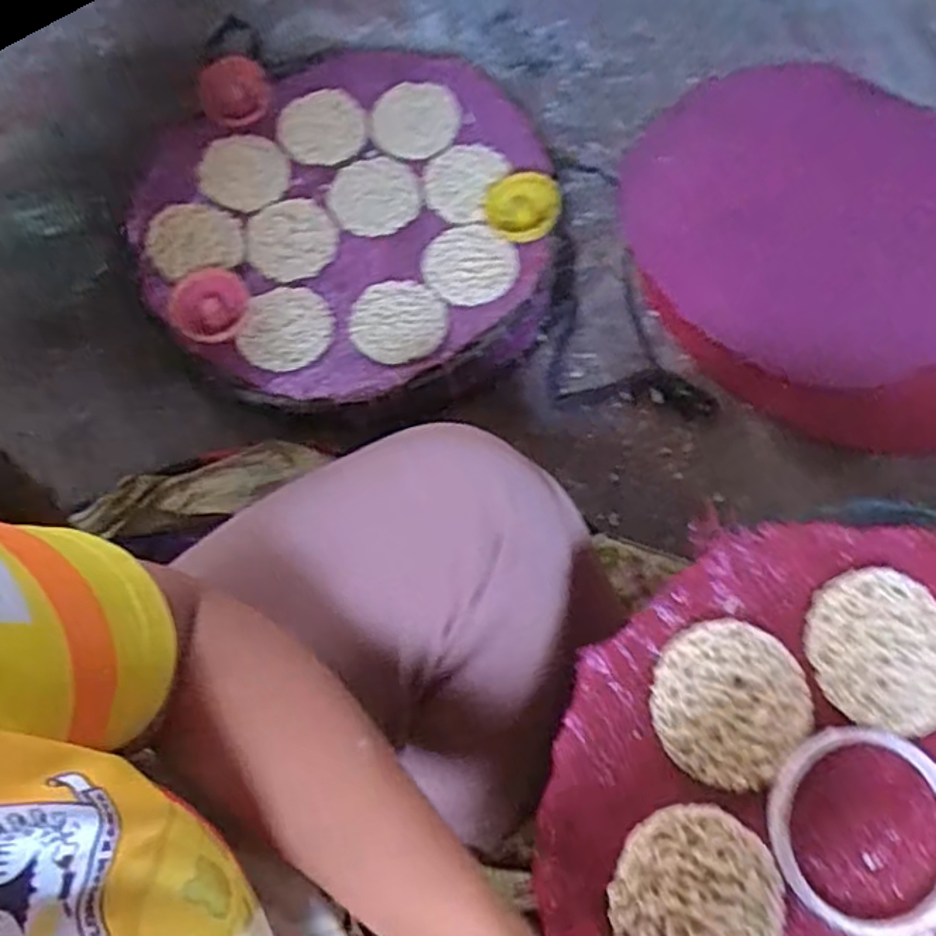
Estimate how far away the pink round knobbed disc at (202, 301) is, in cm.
64.9
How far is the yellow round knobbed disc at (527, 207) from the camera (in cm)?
67.3
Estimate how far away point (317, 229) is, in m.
0.670
